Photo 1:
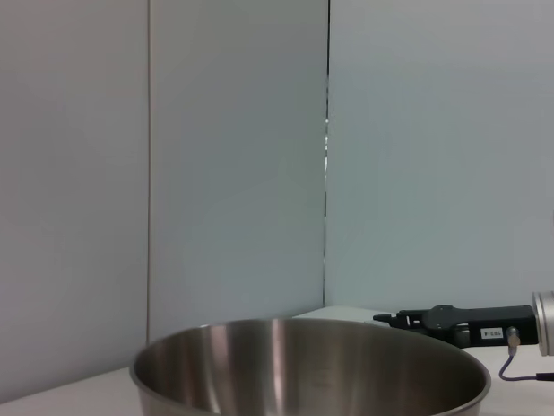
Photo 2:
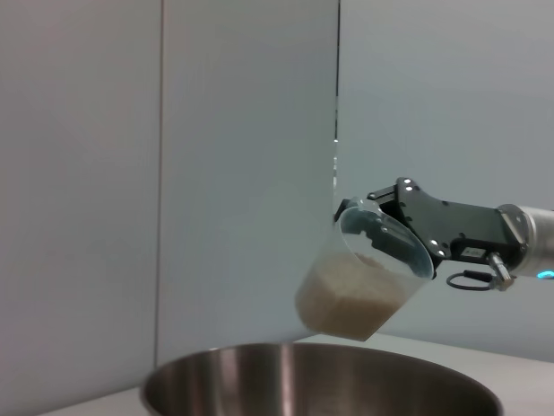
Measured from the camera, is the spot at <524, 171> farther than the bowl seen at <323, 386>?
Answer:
yes
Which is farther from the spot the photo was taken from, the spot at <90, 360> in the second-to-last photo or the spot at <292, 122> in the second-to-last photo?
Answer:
the spot at <292, 122> in the second-to-last photo
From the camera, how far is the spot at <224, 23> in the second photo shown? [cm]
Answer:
71.8 cm
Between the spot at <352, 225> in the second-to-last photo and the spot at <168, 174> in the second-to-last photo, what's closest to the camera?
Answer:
the spot at <168, 174> in the second-to-last photo
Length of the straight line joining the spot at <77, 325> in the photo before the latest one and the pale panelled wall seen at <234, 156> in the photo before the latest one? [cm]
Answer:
30.6 cm
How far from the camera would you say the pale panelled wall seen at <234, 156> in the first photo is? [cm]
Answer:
75.3 cm
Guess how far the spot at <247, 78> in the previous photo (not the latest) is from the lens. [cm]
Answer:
77.1 cm
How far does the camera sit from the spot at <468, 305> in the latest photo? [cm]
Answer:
82.5 cm
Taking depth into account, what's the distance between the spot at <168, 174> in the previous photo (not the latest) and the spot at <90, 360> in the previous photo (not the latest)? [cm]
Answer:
22.7 cm
